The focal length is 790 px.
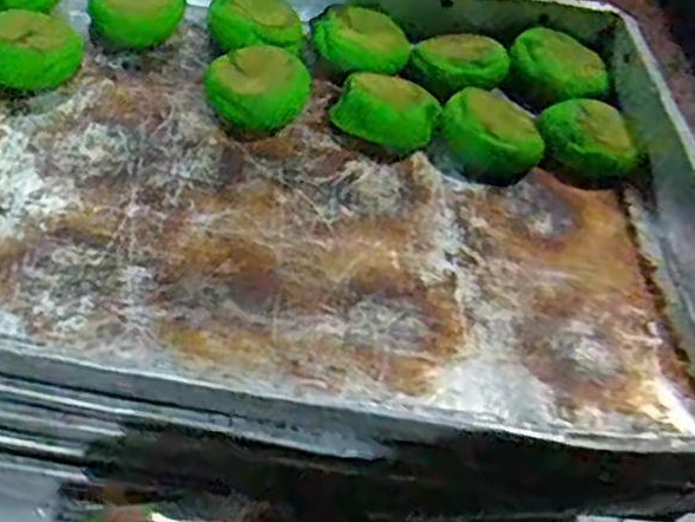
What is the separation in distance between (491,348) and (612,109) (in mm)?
242

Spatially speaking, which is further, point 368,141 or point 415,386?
point 368,141

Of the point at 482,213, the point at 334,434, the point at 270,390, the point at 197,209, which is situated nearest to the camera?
the point at 270,390

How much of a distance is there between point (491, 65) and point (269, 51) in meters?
0.180

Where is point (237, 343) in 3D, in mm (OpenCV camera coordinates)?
(-65, 47, 469)

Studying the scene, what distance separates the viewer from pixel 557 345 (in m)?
0.520

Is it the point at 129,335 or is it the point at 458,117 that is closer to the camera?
the point at 129,335

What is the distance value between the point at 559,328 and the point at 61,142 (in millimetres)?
351

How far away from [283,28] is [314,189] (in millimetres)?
150

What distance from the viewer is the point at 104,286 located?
0.472 m

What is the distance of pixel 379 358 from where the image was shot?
19.20 inches

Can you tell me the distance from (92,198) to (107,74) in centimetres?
12.9

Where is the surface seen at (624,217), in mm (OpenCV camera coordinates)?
(193, -34, 604)

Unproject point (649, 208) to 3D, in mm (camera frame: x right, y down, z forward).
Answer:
(209, -40, 602)

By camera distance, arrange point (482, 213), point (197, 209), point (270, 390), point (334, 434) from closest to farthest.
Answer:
point (270, 390), point (334, 434), point (197, 209), point (482, 213)

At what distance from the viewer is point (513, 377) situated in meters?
0.496

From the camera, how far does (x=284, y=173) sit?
1.858 feet

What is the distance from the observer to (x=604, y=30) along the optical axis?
2.214 ft

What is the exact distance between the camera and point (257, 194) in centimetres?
54.7

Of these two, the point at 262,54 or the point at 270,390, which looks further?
the point at 262,54

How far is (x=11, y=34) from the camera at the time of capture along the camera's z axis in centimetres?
54.2

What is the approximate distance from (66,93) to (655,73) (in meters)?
0.448

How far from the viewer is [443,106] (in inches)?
24.53
